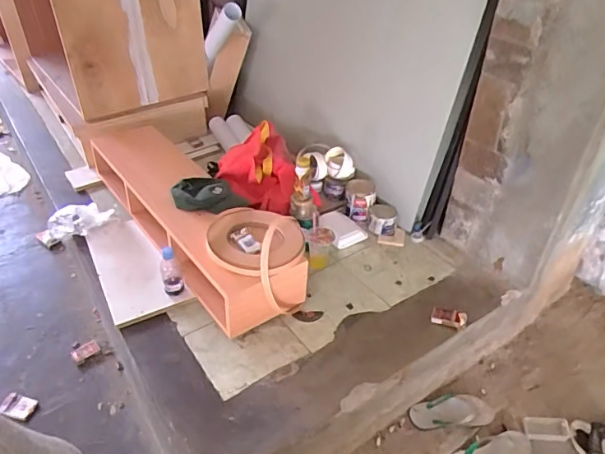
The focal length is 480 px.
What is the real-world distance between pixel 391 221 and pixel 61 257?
1370mm

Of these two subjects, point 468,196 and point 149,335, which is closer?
point 149,335

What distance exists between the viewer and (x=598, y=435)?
4.539 feet

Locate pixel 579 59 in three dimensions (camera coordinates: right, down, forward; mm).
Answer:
(669, -405, 1183)

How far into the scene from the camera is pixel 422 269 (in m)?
1.578

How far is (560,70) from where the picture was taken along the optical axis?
1220mm

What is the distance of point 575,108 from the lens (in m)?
1.221

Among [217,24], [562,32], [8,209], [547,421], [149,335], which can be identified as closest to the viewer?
[562,32]

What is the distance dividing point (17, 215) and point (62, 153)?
1.182 feet

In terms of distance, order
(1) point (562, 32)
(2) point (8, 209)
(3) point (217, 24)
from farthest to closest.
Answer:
1. (2) point (8, 209)
2. (3) point (217, 24)
3. (1) point (562, 32)

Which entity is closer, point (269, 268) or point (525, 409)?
point (269, 268)

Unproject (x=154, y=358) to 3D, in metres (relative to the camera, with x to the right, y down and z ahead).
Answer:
(-0.395, 0.351, 1.269)

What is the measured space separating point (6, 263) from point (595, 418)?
219.6 cm

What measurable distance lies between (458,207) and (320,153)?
22.80 inches

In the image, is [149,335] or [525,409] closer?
[149,335]

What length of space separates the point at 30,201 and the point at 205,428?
1.718 meters

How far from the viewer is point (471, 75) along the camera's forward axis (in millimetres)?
1474

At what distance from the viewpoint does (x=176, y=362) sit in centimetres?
126.7

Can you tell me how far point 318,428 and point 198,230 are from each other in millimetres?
640

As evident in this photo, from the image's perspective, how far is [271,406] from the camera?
117.8 centimetres

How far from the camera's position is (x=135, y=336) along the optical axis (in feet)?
4.347

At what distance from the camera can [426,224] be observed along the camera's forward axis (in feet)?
5.556

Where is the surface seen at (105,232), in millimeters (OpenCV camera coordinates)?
(-685, 19, 1643)
